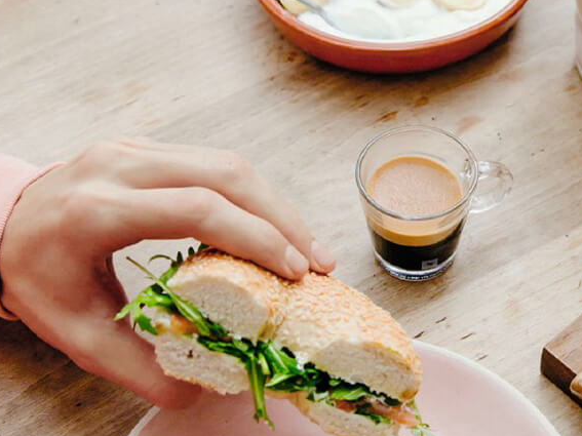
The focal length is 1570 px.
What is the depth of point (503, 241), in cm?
69.8
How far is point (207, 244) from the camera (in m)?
0.599
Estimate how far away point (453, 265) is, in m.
0.690
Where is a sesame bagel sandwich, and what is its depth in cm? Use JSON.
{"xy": [284, 345], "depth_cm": 59.6}
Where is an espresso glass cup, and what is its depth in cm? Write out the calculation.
Position in the image: (435, 229)
Opposite edges: (394, 276), (453, 135)
Size in the image = sqrt((453 - 394)^2 + (276 - 135)^2) = 153 px
Real size: about 6.6 cm
Depth = focal length * real size / size in the image = 1570 * 6.6 / 153 = 67.7 cm
